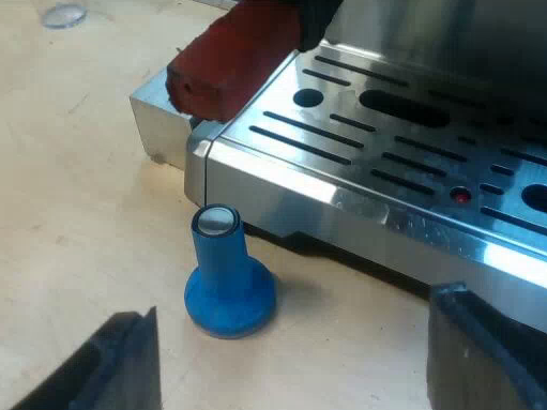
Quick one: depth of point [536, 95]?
38.4 cm
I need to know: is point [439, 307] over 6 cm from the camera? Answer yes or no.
yes
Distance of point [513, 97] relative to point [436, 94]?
4.4 cm
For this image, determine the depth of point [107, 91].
51.7 cm
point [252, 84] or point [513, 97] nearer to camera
point [252, 84]
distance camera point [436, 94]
39.8 cm
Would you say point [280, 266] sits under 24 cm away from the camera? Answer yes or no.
no
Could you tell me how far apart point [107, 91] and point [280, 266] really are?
22.7 cm
